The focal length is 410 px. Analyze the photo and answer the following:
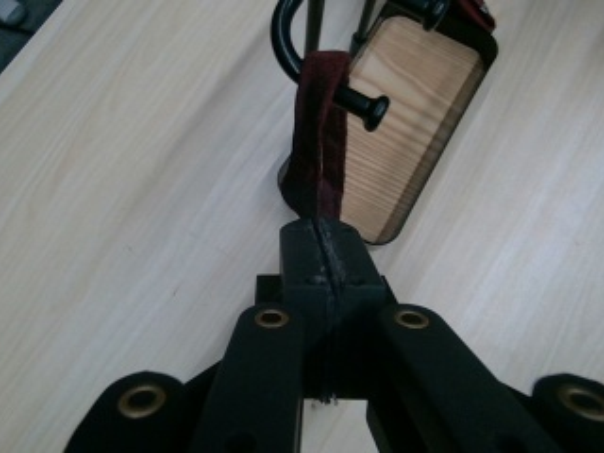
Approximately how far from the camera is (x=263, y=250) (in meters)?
0.323

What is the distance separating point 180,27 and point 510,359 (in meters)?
0.392

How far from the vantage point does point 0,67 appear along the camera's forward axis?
1182 millimetres

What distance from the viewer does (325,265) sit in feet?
0.298

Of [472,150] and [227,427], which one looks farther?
[472,150]

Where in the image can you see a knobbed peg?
(359, 100)

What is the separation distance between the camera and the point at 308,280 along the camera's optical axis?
0.084 meters

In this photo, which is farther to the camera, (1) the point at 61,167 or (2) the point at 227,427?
(1) the point at 61,167

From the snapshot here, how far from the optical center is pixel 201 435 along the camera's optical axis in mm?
48

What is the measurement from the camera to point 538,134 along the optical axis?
34.7cm

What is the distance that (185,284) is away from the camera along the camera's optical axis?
0.316m

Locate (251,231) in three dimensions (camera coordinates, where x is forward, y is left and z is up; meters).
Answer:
(0.326, 0.040, -0.004)

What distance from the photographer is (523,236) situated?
327 millimetres

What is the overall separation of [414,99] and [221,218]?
186 mm

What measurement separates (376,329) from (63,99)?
38.3 cm

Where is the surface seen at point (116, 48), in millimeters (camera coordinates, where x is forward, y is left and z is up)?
(365, 172, 165)

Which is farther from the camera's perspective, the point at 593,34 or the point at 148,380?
the point at 593,34

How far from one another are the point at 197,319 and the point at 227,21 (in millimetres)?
269
